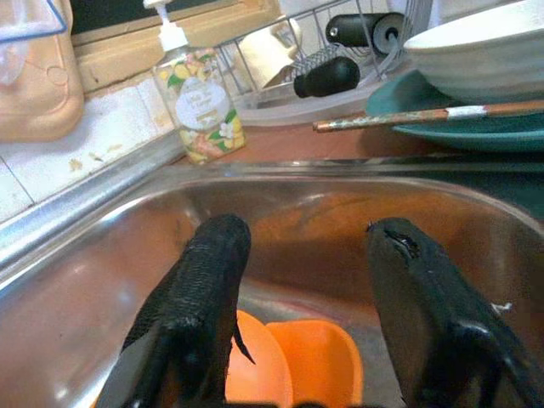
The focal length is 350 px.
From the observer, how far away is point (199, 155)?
0.415m

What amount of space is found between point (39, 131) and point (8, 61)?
0.230 feet

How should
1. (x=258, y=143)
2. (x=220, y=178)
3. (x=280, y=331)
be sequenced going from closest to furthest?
1. (x=280, y=331)
2. (x=220, y=178)
3. (x=258, y=143)

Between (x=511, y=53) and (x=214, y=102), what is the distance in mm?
292

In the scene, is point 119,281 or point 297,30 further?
point 297,30

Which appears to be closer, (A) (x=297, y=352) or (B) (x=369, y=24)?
(A) (x=297, y=352)

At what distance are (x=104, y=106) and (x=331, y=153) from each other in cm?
30.2

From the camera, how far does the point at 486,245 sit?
196mm

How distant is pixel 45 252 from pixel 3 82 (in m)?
0.177

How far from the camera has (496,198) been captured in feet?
0.621

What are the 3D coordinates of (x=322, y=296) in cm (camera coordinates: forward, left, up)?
(35.1, -4.8, -9.2)

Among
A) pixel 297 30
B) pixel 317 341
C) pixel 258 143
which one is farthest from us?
pixel 297 30

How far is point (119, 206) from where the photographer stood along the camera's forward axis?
0.362m

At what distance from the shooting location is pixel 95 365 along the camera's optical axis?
1.098 feet

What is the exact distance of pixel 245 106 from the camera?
514 millimetres

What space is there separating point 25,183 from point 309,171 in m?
0.312

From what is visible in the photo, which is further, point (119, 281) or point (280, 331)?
point (119, 281)

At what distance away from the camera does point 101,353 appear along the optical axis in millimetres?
340

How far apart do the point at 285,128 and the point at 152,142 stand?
187 mm

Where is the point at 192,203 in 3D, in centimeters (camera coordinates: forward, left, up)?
(37.0, 8.9, 0.2)

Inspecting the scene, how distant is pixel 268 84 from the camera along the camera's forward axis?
52.2 cm

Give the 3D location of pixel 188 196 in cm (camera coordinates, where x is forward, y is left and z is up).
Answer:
(36.9, 9.3, 1.0)

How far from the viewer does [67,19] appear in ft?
1.330
